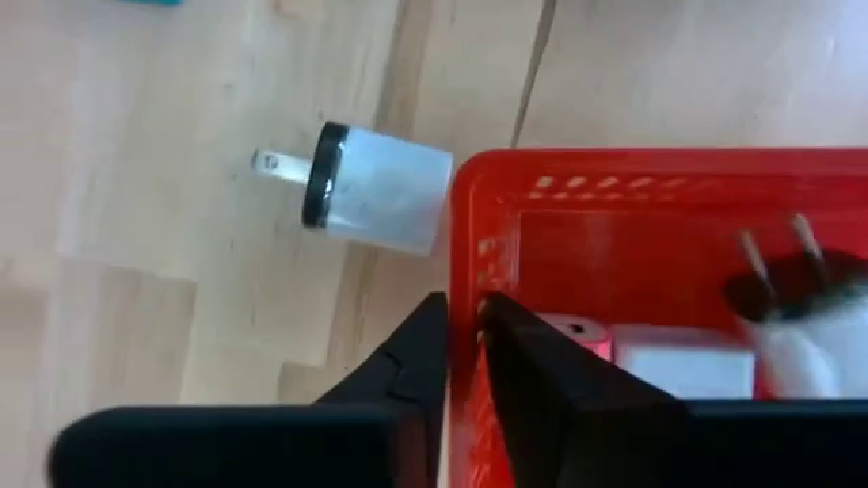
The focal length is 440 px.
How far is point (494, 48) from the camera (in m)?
0.14
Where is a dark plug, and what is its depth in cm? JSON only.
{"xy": [785, 277], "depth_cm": 12.9}
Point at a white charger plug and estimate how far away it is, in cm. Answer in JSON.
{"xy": [373, 172], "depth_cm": 11.1}
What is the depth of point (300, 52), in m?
0.13
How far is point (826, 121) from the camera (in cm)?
14.9
